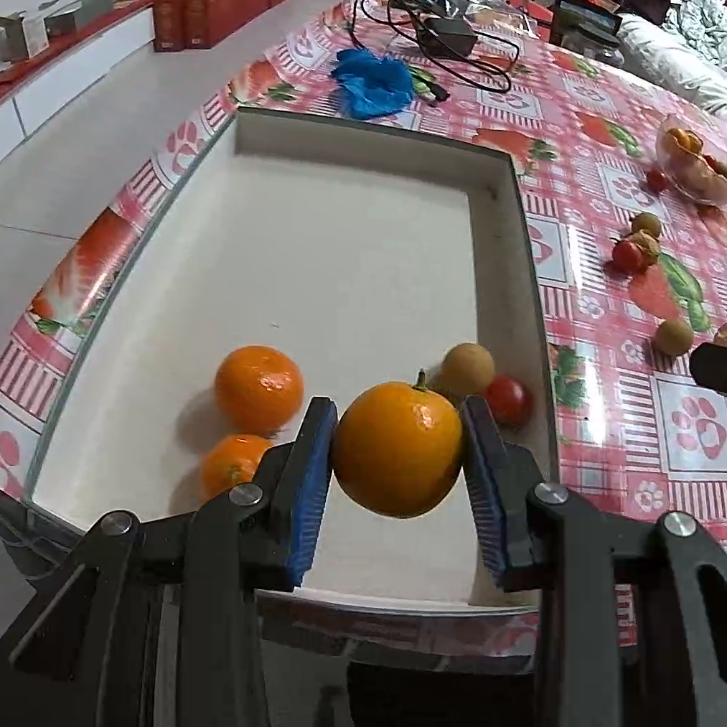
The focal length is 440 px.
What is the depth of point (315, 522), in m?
0.084
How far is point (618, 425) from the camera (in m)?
0.214
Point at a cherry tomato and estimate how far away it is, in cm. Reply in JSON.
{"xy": [512, 404], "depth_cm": 19.2}
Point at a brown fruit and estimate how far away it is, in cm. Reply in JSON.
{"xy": [468, 365], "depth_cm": 19.7}
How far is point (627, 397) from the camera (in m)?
0.227
